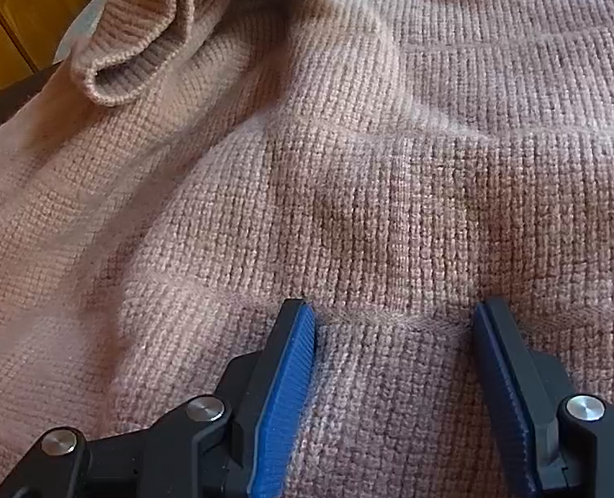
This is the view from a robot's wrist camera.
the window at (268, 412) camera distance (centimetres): No window visible
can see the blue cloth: No
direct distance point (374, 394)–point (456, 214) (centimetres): 4.5
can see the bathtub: No
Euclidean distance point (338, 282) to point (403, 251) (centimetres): 1.7
